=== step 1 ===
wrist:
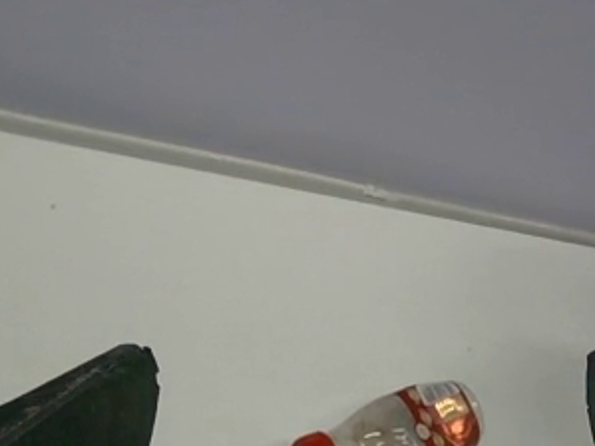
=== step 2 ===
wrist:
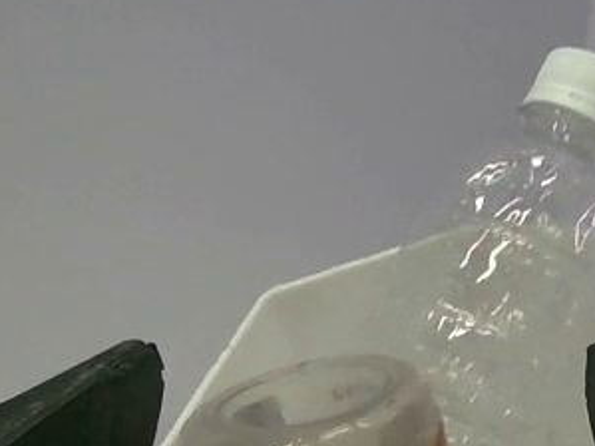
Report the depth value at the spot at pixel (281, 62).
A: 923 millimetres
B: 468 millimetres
B
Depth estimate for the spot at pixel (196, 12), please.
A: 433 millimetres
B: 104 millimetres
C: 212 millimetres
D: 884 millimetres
A
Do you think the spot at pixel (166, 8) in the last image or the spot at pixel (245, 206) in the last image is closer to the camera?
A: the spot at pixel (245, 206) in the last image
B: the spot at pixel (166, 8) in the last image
B
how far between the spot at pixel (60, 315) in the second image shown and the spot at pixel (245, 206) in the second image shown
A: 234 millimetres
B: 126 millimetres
B
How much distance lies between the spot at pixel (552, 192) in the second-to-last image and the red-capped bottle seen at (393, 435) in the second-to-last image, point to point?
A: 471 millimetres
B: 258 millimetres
A
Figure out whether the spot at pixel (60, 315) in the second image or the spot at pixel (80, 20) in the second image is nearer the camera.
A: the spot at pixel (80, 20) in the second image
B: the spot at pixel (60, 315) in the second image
A
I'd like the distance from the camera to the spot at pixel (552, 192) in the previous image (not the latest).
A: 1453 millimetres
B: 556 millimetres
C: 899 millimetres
C
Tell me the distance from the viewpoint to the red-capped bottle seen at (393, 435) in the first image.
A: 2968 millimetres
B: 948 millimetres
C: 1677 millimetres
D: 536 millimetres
D
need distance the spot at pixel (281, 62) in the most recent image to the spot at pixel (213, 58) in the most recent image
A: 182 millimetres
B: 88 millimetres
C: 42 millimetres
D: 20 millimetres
C
